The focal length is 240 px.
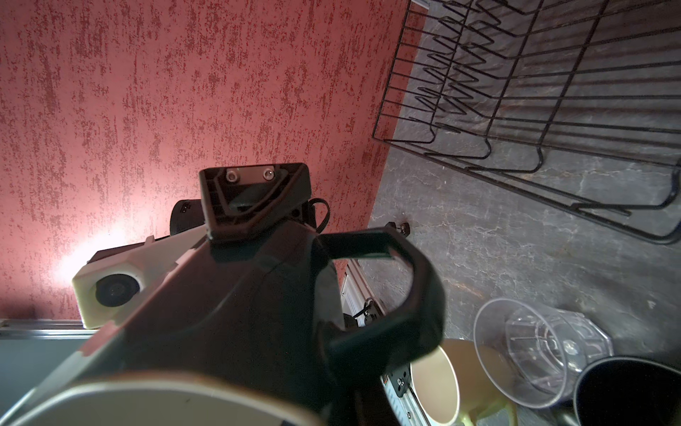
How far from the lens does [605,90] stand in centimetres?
25.2

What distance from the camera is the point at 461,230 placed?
0.407 meters

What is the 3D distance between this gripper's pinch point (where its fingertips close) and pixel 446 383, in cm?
30.8

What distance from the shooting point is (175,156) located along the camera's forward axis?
611 millimetres

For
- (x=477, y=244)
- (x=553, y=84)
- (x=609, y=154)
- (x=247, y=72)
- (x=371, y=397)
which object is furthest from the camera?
(x=247, y=72)

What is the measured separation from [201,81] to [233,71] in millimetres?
77

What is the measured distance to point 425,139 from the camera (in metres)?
0.531

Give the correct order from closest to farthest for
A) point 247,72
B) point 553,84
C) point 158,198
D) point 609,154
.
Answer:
point 609,154 → point 553,84 → point 247,72 → point 158,198

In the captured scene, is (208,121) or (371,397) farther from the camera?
(208,121)

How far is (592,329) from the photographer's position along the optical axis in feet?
0.764

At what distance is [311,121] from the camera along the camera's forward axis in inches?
26.22

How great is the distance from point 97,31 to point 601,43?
850 mm

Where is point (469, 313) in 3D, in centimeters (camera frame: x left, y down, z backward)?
(-20.8, 15.2, -37.2)

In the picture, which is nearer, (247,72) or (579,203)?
(579,203)

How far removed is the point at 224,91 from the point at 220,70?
4.3cm

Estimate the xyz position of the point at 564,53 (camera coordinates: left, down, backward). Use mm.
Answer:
(-281, -177, -292)

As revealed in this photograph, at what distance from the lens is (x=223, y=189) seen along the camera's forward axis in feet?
0.433

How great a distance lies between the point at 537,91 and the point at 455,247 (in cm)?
23.8

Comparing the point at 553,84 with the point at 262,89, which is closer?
the point at 553,84

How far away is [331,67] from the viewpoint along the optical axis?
2.089ft

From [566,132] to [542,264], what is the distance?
0.486 feet

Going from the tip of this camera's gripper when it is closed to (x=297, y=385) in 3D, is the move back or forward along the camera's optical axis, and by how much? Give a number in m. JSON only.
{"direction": "back", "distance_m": 0.046}

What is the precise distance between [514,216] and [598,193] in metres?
0.088

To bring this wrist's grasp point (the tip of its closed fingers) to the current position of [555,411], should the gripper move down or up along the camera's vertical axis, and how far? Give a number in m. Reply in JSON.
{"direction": "down", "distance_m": 0.108}

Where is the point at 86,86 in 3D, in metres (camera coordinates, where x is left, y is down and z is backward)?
(0.552, -0.252, -0.525)

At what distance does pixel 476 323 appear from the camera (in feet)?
0.855

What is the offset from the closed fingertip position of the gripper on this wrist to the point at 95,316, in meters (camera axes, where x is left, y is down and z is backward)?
(0.144, 0.009, -0.047)
